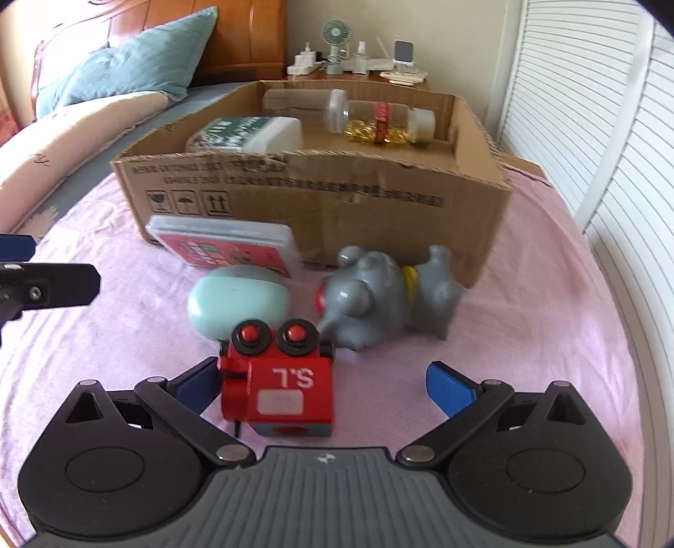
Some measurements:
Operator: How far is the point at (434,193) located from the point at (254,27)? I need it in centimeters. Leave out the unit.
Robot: 110.8
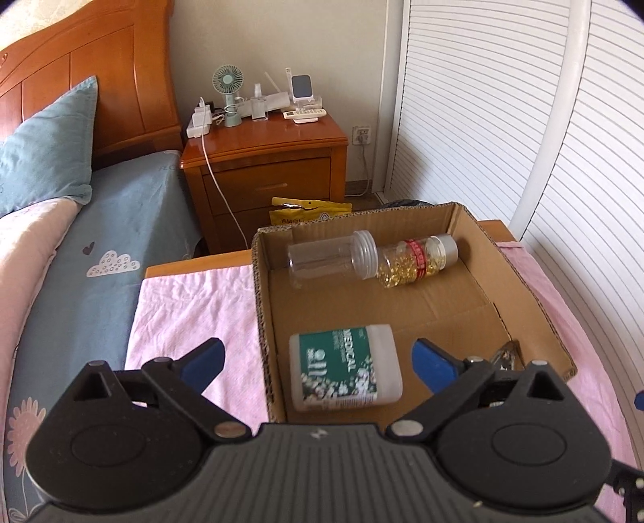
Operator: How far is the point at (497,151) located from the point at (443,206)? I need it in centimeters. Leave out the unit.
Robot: 48.8
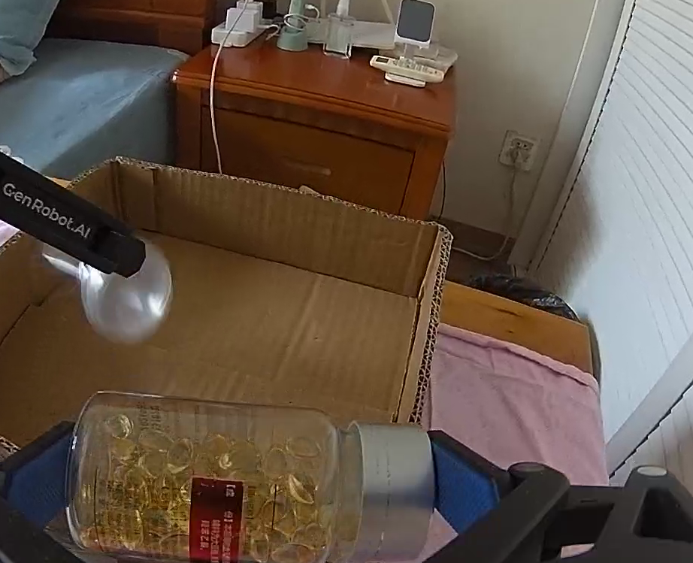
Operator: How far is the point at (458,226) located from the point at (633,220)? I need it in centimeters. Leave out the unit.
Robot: 60.1
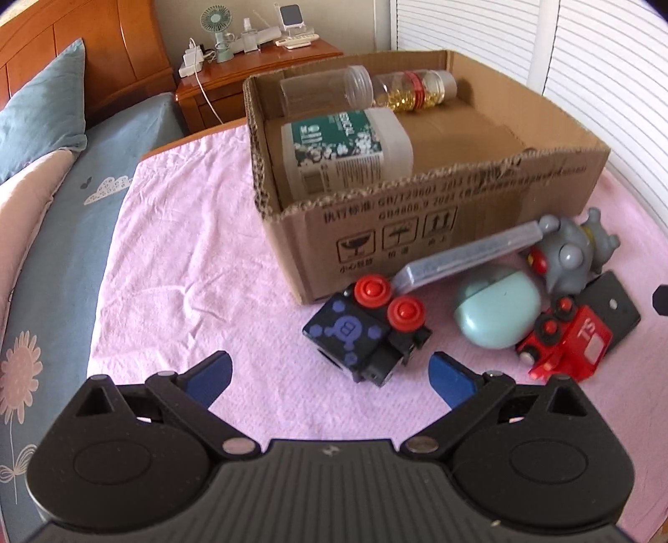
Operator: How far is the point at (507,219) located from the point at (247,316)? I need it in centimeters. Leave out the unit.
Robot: 17.8
